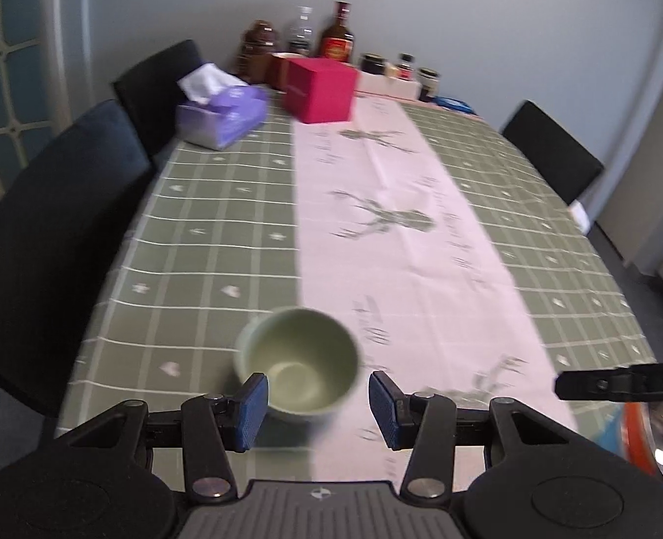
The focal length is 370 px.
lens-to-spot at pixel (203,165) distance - 0.537 m.
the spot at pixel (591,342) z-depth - 0.417 m.
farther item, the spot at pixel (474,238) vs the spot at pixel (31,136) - The spot at pixel (31,136).
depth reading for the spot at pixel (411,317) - 0.392 m.
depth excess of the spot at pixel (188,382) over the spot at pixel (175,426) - 0.205 m.
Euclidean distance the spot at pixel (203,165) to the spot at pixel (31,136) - 1.226 m.
